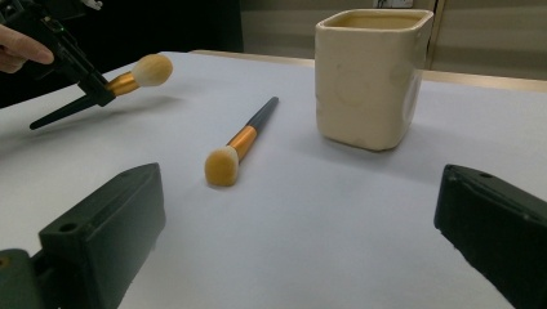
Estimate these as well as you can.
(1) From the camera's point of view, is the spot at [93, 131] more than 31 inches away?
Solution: no
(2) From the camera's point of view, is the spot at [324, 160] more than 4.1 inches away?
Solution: yes
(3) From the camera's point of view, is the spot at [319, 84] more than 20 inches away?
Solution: no
